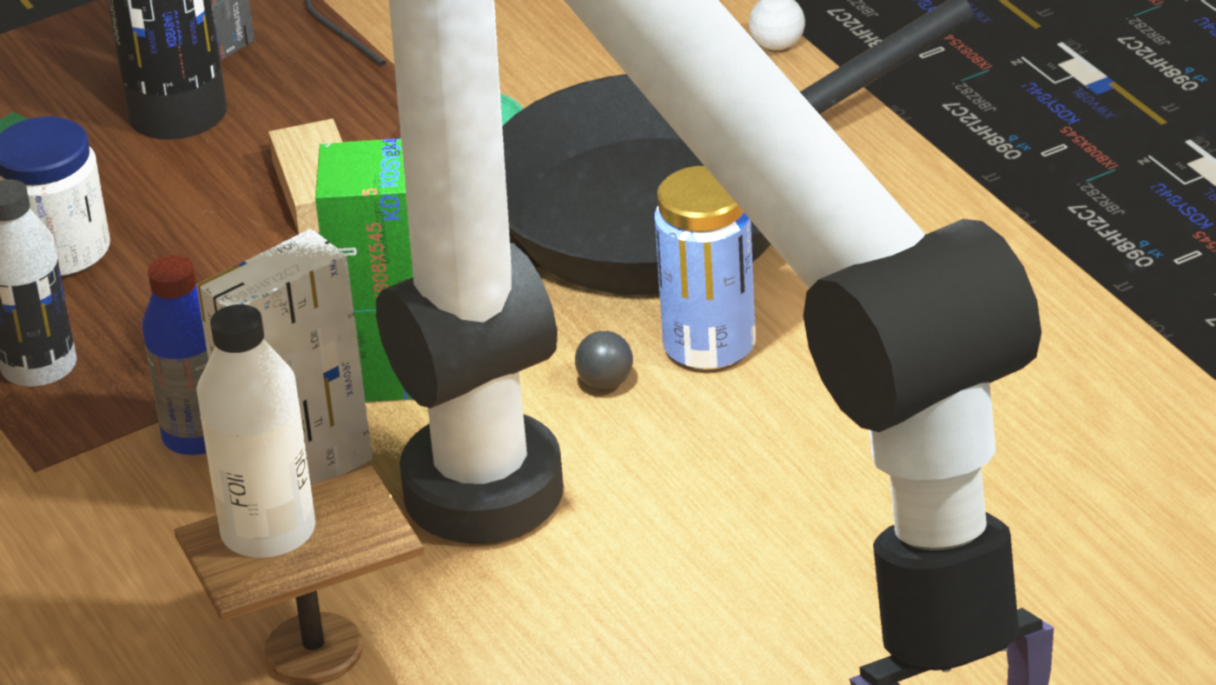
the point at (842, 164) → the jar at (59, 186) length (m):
0.88
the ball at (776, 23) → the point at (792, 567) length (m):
0.59
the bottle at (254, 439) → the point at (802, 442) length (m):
0.43
